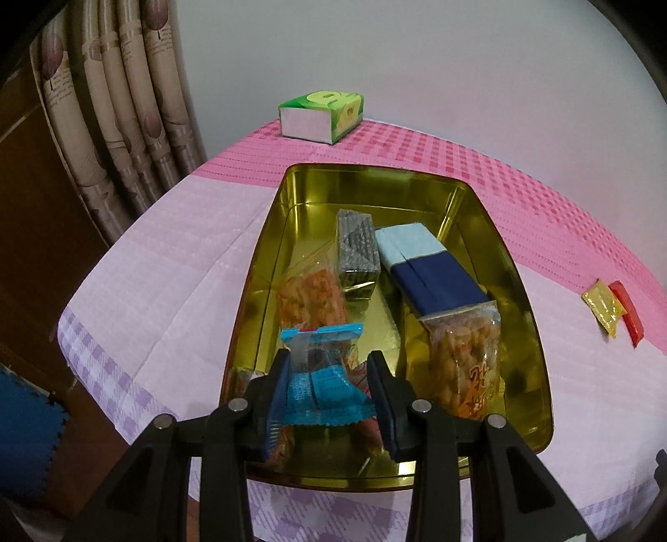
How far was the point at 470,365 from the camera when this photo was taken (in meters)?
0.112

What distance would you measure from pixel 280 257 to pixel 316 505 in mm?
175

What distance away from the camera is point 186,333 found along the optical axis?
0.559ft

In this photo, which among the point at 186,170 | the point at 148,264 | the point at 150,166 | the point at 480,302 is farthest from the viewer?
the point at 186,170

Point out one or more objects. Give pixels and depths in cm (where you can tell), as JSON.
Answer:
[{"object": "grey packet", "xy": [357, 246], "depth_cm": 17.2}, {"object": "gold tin", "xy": [471, 196], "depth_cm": 20.1}, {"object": "green tissue box", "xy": [321, 115], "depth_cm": 31.3}, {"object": "yellow packet", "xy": [603, 307]}, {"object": "blue snack packet", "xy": [321, 375], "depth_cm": 11.3}]

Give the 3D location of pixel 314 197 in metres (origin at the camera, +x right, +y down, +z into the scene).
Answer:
(-0.015, -0.088, 0.241)

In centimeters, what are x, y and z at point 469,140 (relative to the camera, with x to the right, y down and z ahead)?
(26.9, -28.0, 37.7)

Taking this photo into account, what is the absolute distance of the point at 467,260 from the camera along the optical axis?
0.692 feet

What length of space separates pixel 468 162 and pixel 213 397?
1.525 feet

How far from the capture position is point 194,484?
107 mm

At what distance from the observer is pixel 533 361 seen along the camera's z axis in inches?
4.51

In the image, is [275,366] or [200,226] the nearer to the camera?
[275,366]

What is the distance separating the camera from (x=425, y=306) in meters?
0.149

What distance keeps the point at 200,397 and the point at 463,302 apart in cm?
18.3

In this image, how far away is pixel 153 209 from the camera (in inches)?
10.26

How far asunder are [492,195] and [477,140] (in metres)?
0.175

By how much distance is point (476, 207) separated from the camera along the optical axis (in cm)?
19.6
